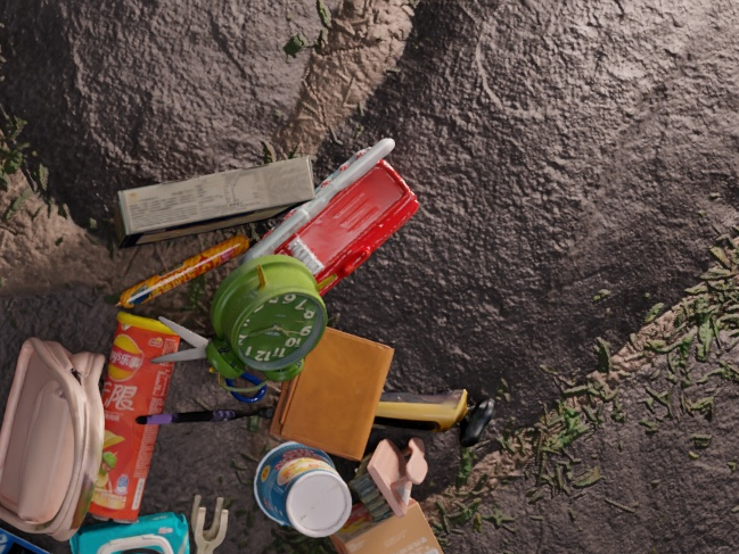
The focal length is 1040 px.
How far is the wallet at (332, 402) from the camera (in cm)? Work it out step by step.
Edge pixels: (348, 333), (313, 447)
Real size across the line of sight ~ 13.1 cm
Size in pixels = sqrt((348 - 313)**2 + (447 - 333)**2) = 119 px
Depth = focal length * real size / size in pixels = 1040 * 13.1 / 119 = 114.5 cm
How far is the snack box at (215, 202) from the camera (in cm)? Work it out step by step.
Edge pixels: (115, 220), (315, 182)
Real size across the line of sight ~ 20.1 cm
Size in pixels = sqrt((315 - 115)**2 + (220 - 182)**2) = 204 px
Depth = focal length * real size / size in pixels = 1040 * 20.1 / 204 = 102.5 cm
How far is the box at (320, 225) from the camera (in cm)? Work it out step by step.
Edge pixels: (250, 261), (383, 138)
Real size across the line of sight ~ 19.0 cm
Size in pixels = sqrt((383 - 250)**2 + (261 - 138)**2) = 181 px
Depth = focal length * real size / size in pixels = 1040 * 19.0 / 181 = 109.2 cm
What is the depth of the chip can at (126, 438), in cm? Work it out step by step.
Edge pixels: (148, 318), (106, 520)
Real size across the line of sight ~ 22.0 cm
Size in pixels = sqrt((148 - 106)**2 + (520 - 318)**2) = 206 px
Depth = focal length * real size / size in pixels = 1040 * 22.0 / 206 = 111.1 cm
